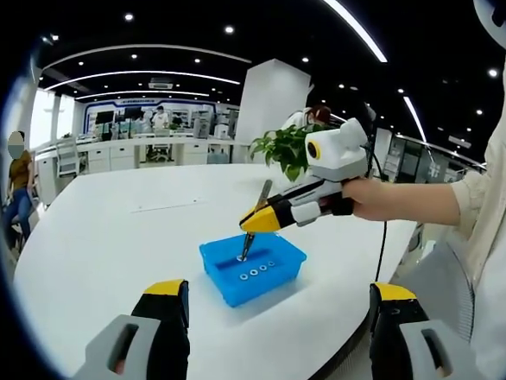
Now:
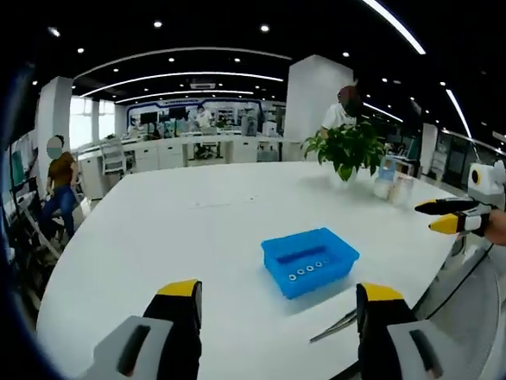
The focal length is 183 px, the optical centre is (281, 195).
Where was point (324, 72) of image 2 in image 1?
[281, 77]
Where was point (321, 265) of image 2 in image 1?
[266, 269]
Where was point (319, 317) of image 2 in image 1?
[266, 325]
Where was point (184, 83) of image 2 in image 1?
[142, 82]
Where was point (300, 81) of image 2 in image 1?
[256, 85]
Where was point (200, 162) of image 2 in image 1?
[151, 165]
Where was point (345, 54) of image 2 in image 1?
[305, 60]
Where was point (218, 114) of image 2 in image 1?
[172, 116]
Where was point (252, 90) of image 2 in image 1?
[208, 92]
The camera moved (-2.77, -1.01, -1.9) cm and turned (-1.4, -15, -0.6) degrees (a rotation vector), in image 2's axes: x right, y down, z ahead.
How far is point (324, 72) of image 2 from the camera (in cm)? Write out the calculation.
Match in image 1: (281, 77)
Lens distortion: too large to triangulate
Depth by eye ≈ 259.8 cm
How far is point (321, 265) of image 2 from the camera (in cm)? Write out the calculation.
Match in image 1: (266, 269)
Lens distortion: too large to triangulate
Depth by eye ≈ 36.7 cm
